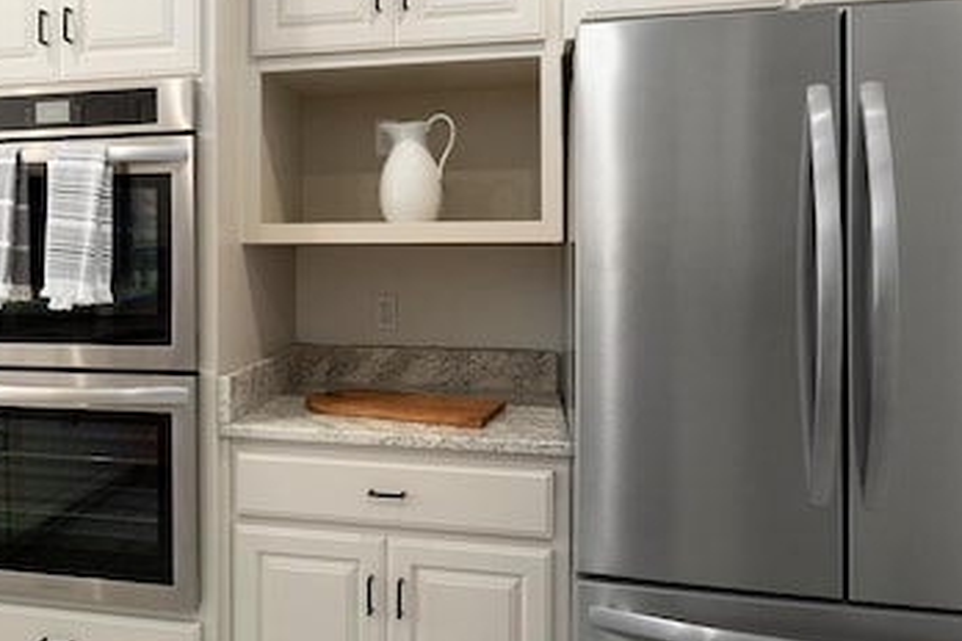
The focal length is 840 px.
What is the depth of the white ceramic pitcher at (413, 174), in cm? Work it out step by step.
Edges: (433, 113), (432, 222)
True size ≈ 29.3 cm
Size in pixels = sqrt((433 - 432)^2 + (222 - 113)^2) = 109 px
Distance = focal length * true size / size in pixels = 840 * 29.3 / 109 = 225.8 cm
